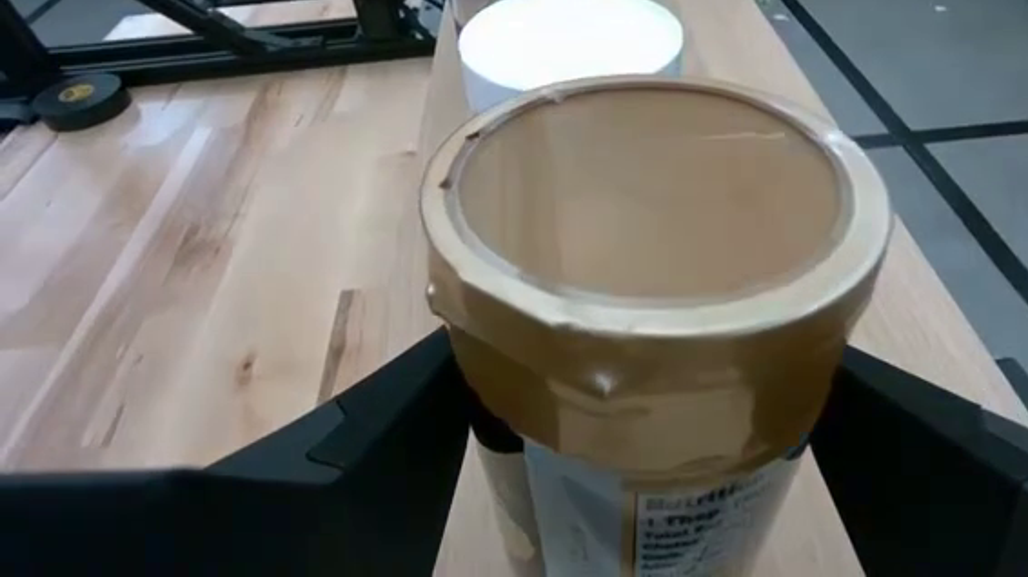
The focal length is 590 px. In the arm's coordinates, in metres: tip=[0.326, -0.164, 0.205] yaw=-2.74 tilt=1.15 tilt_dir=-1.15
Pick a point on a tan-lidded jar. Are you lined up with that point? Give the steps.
Tan-lidded jar: at (656, 213)
Where the gripper would land if it went straight down: (640, 353)
Offset right in the picture ≈ 0.002 m
Offset up in the picture ≈ 0.006 m
Picture right, in the arm's axes = (cos(yaw), sin(yaw)) = (cos(-2.74), sin(-2.74)) = (-0.920, -0.391)
Picture up, in the arm's axes = (-sin(yaw), cos(yaw)) = (0.391, -0.920)
Move = offset right × picture right + offset up × picture up = 0.002 × (-0.920, -0.391) + 0.006 × (0.391, -0.920) = (0.001, -0.006) m
New position = tip + move = (0.326, -0.164) + (0.001, -0.006) = (0.327, -0.170) m
Distance to move = √(0.001² + (-0.006)²) = 0.006 m
Lined up (within 0.02 m)? 0.006 < 0.02, so yes
